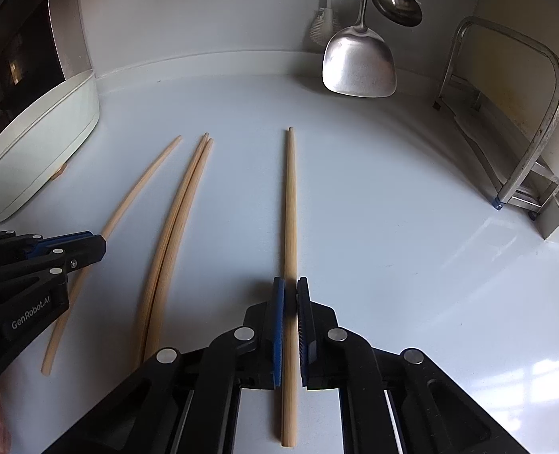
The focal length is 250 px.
point <347, 198> camera range: 170 mm
deeper of point <210, 314> and point <356, 149>: point <356, 149>
range point <396, 267> to point <233, 186>: 125 mm
measured depth of point <396, 267>: 136 mm
